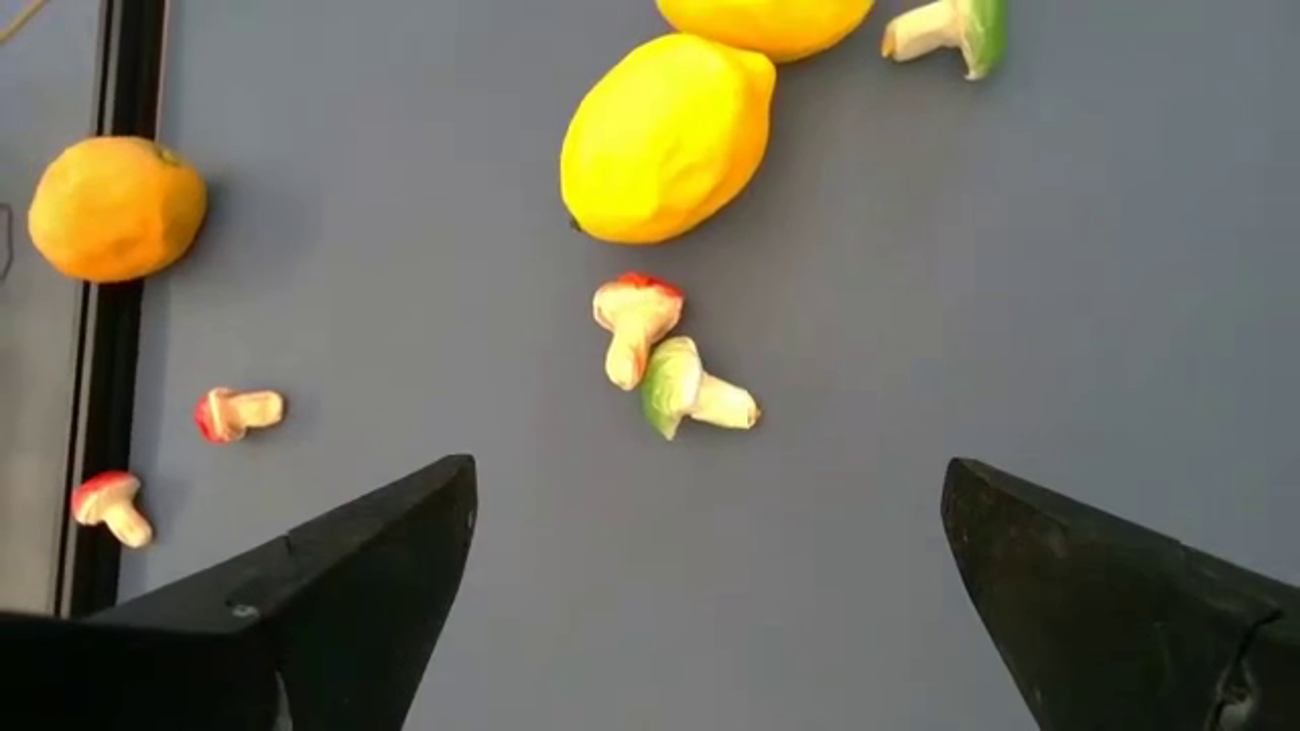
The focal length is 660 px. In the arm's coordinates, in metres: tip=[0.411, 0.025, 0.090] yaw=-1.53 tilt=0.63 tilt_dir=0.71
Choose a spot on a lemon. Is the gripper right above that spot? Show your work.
Lemon: at (665, 141)
Going straight down, the gripper lands at: (825, 474)
Offset right in the picture: about -0.031 m
Offset up in the picture: about 0.091 m
Picture right, in the arm's axes = (cos(yaw), sin(yaw)) = (cos(-1.53), sin(-1.53)) = (0.041, -0.999)
Picture up, in the arm's axes = (-sin(yaw), cos(yaw)) = (0.999, 0.041)
Move = offset right * picture right + offset up * picture up = -0.031 * (0.041, -0.999) + 0.091 * (0.999, 0.041) = (0.090, 0.035) m
Goal = tip + move = (0.411, 0.025) + (0.090, 0.035) = (0.501, 0.060) m
Distance to move = sqrt(0.090^2 + 0.035^2) = 0.097 m
Lined up (within 0.02 m)? 0.097 >= 0.02, so no
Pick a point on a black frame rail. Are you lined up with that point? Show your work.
Black frame rail: at (102, 366)
Going straight down, the gripper lands at: (825, 474)
Offset right in the picture: about -0.348 m
Offset up in the picture: about 0.052 m
Picture right, in the arm's axes = (cos(yaw), sin(yaw)) = (cos(-1.53), sin(-1.53)) = (0.041, -0.999)
Picture up, in the arm's axes = (-sin(yaw), cos(yaw)) = (0.999, 0.041)
Move = offset right * picture right + offset up * picture up = -0.348 * (0.041, -0.999) + 0.052 * (0.999, 0.041) = (0.038, 0.350) m
Goal = tip + move = (0.411, 0.025) + (0.038, 0.350) = (0.449, 0.375) m
Distance to move = sqrt(0.038^2 + 0.350^2) = 0.352 m
Lined up (within 0.02 m)? 0.352 >= 0.02, so no
